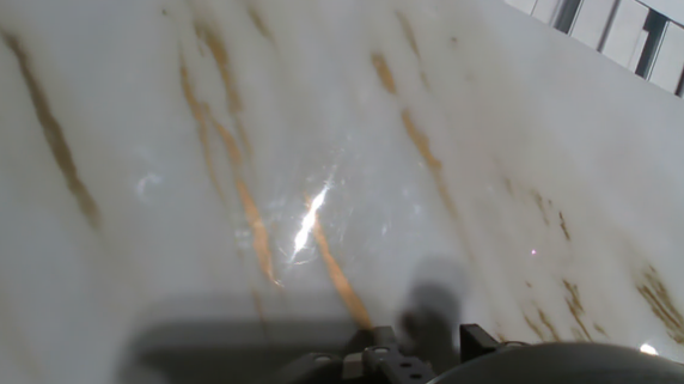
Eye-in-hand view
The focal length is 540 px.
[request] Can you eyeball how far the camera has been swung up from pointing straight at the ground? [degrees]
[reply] 13
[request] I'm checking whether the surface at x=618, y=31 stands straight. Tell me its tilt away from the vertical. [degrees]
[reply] 89
